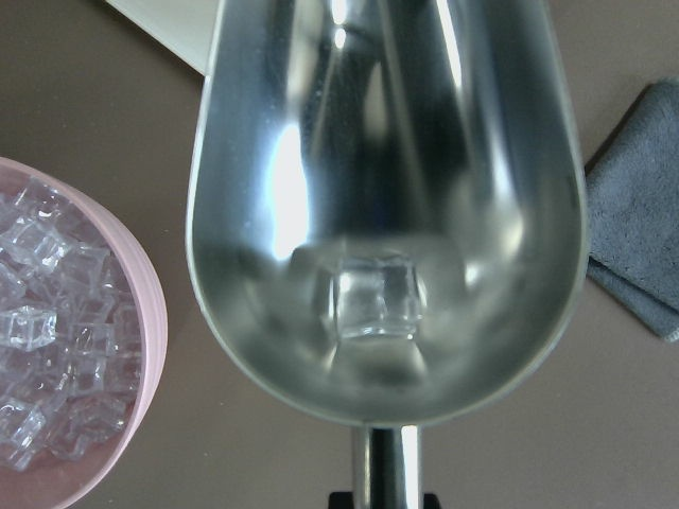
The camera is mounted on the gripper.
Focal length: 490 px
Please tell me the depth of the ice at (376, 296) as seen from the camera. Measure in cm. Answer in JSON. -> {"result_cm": 14.1}
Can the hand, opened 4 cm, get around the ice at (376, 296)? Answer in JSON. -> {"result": true}
